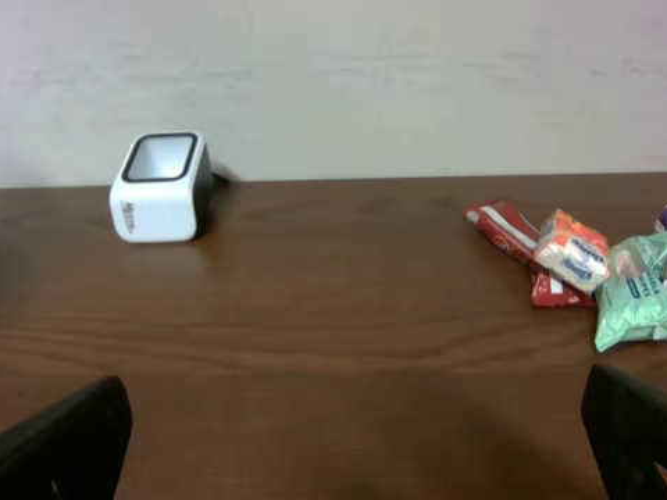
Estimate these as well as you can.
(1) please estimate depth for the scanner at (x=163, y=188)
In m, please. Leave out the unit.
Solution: 0.465
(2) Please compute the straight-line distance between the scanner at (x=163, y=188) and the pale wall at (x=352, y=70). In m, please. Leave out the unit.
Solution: 0.257
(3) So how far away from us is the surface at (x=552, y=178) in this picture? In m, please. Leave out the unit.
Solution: 0.589
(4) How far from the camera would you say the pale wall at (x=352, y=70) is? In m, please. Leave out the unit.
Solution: 0.535
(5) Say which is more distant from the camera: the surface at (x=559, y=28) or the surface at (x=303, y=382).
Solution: surface at (x=559, y=28)
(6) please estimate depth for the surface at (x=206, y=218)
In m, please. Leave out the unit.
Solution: 0.544
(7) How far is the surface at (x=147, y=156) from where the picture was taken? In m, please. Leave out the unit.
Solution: 0.509
